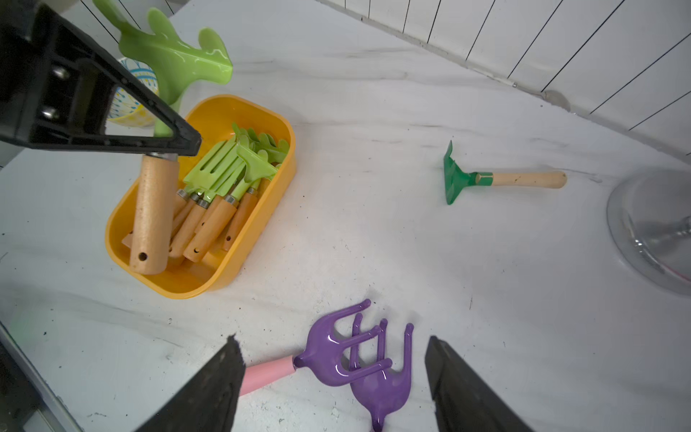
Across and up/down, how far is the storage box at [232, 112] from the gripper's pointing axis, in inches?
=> 6.1in left; 2.2in up.
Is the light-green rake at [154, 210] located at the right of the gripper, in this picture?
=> No.
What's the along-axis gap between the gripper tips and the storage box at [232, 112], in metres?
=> ~0.319m.
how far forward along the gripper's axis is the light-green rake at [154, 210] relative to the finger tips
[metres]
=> ~0.115m.
